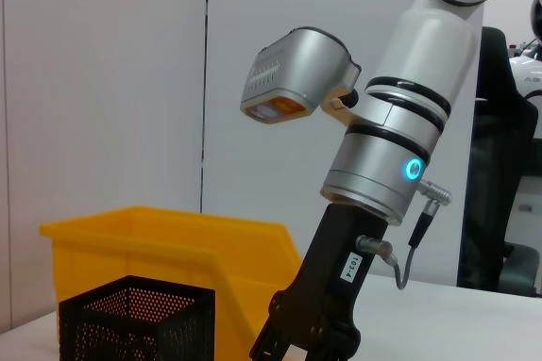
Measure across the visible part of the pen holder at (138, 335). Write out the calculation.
True size ≈ 9.5 cm
Opposite edges: (60, 353), (213, 353)
Size in the image = 213 − 60 = 153 px
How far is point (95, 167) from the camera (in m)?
0.691
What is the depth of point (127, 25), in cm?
71.7
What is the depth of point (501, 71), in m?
1.406
